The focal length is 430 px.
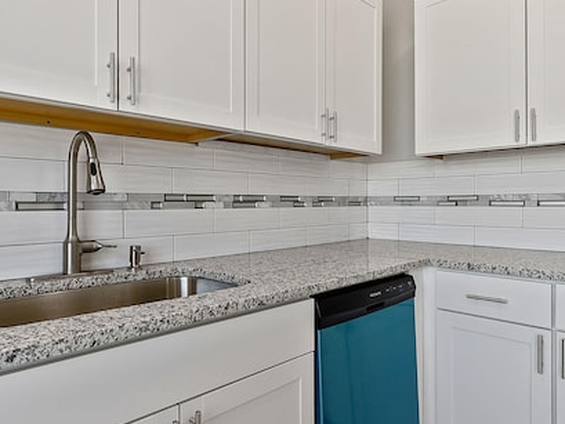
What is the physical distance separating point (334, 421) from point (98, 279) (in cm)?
84

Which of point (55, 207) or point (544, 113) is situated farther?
point (544, 113)

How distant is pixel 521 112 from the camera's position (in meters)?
1.94

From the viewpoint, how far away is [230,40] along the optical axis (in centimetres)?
146

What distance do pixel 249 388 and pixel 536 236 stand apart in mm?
1694

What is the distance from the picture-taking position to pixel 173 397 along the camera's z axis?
914 millimetres

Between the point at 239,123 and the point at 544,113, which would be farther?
the point at 544,113

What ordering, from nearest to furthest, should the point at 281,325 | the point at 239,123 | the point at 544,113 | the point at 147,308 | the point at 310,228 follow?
the point at 147,308 < the point at 281,325 < the point at 239,123 < the point at 544,113 < the point at 310,228

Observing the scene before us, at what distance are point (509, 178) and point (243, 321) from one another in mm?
1718

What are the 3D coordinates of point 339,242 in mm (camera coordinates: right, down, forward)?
(308, 170, 2462)

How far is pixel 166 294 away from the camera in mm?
1481

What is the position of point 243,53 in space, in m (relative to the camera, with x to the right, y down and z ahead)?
(-0.14, -0.57, 1.51)

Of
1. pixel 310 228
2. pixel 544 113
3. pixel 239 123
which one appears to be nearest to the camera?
pixel 239 123

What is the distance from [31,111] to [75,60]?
0.79 ft

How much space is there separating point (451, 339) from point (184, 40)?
4.90 ft

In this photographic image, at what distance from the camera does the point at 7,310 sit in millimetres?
1118

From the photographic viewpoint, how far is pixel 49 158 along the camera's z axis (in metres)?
1.29

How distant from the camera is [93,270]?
1390 millimetres

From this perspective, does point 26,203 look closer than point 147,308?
No

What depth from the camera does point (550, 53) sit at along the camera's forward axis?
1.86m

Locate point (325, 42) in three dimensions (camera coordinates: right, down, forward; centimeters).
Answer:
(18, -74, 187)

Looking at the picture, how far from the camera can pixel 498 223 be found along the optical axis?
2.26 m

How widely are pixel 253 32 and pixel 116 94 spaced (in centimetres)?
62
